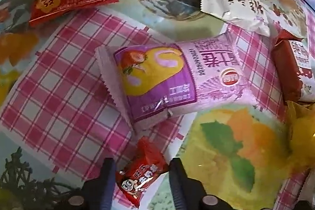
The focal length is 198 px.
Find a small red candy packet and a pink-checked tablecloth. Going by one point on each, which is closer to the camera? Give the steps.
Small red candy packet: pixel (141, 172), depth ≈ 11.3 cm
Pink-checked tablecloth: pixel (64, 97), depth ≈ 13.3 cm
Depths: 11.3 < 13.3
Closer: small red candy packet
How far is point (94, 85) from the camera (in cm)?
13.8
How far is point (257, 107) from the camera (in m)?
0.152
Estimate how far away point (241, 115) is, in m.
0.148
